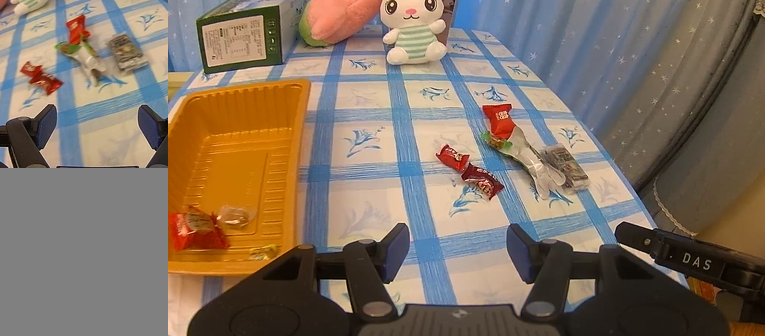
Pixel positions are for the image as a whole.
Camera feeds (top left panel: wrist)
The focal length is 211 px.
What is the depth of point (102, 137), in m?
0.25
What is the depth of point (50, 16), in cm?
52.4
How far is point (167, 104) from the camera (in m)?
0.26
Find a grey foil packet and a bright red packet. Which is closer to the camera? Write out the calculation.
Grey foil packet: at (126, 53), depth ≈ 32.1 cm
Bright red packet: at (78, 29), depth ≈ 40.5 cm
Compare the depths: 32.1 < 40.5
Answer: grey foil packet
